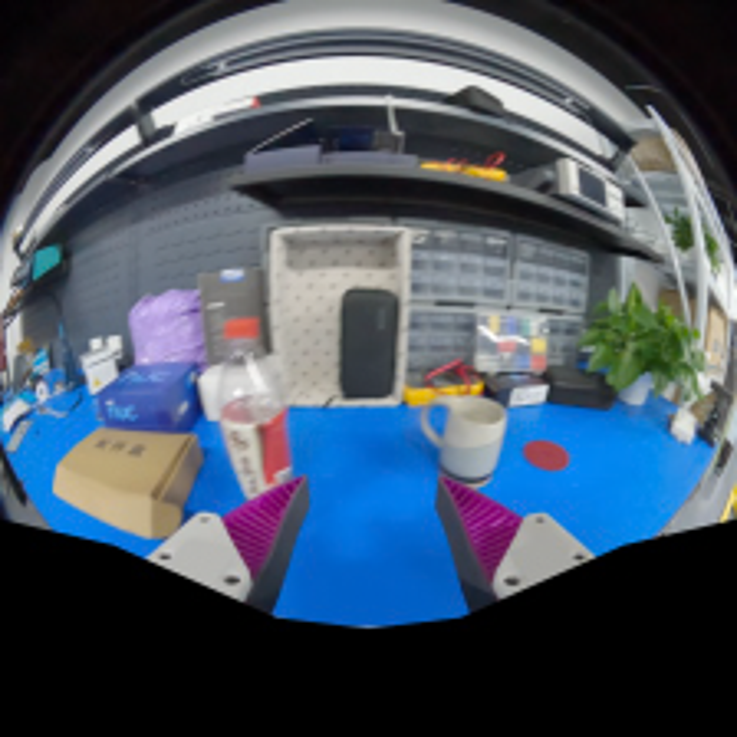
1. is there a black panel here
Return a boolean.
True
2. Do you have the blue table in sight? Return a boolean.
True
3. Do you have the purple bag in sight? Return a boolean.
True
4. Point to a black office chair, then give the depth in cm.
Not in view.
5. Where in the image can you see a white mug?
(468, 439)
